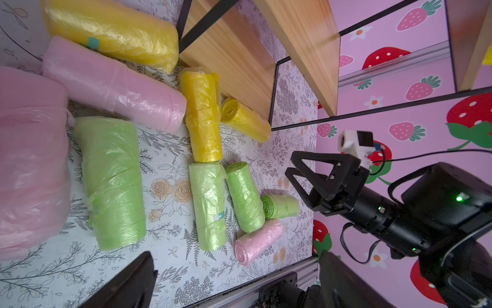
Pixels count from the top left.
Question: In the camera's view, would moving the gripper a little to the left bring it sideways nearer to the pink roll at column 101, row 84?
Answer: yes

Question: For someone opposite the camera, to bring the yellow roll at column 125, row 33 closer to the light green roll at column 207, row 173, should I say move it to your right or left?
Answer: left

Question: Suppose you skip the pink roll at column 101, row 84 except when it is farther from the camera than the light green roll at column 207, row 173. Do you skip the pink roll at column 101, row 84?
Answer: yes

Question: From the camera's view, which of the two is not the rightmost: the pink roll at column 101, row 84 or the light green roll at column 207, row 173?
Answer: the pink roll

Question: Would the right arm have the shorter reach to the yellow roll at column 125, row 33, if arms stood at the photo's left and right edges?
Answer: no

